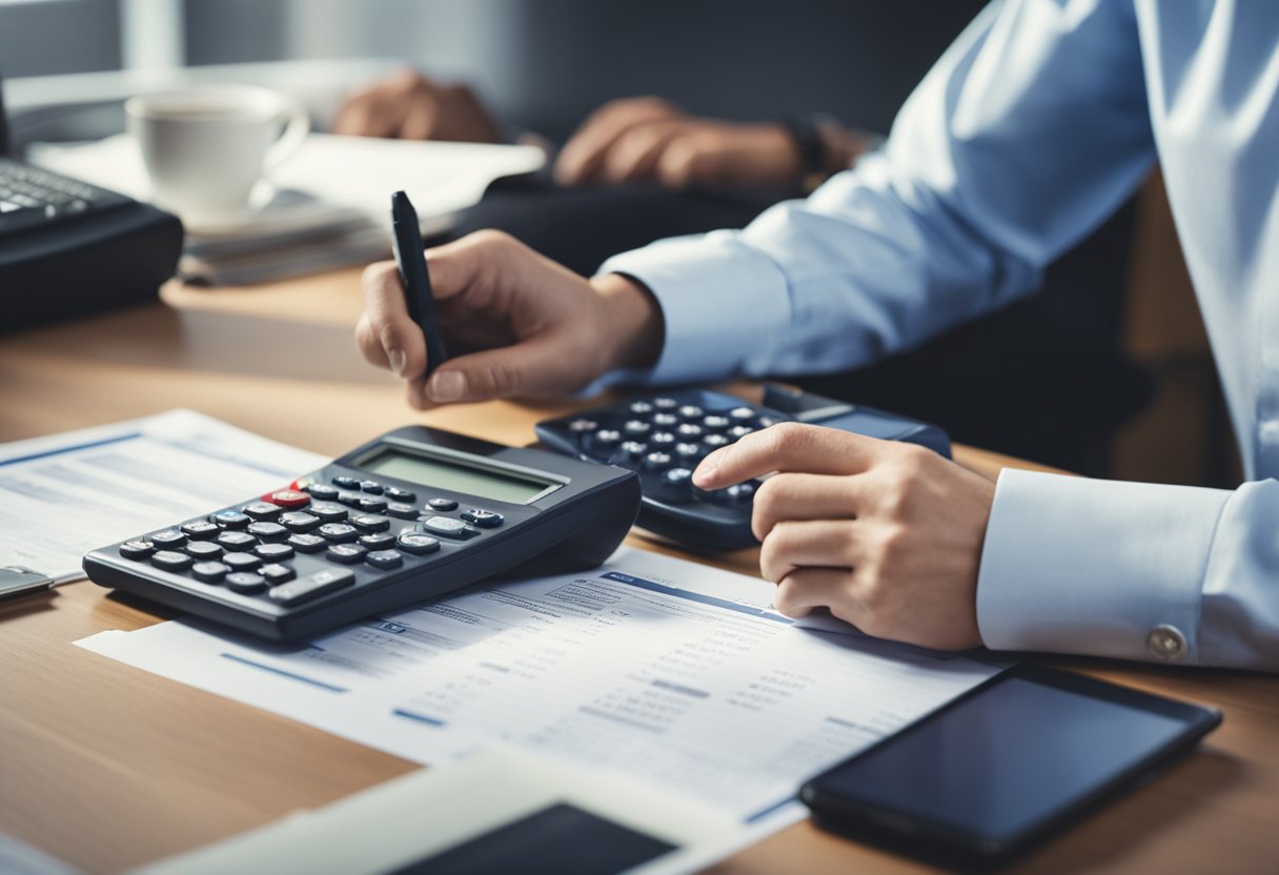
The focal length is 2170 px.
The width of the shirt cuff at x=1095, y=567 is 7.3 cm.
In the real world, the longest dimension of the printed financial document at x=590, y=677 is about 27.7 cm.
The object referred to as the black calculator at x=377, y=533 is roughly 18.4 cm long.
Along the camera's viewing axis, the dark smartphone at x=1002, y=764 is 60.9 cm out.
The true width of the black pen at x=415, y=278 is 1.1 cm.
